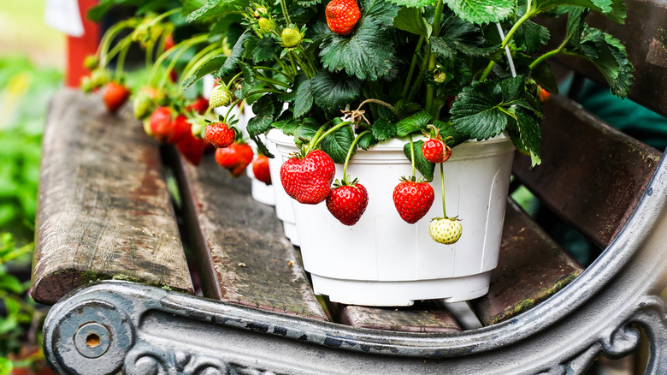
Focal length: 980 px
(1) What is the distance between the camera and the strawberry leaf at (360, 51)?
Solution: About 27.2 inches.
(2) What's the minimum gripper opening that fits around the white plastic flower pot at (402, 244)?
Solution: About 6.5 inches.
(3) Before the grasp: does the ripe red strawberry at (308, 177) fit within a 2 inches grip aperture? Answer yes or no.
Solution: Yes.
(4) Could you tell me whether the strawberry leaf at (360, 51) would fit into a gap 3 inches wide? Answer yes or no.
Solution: Yes.
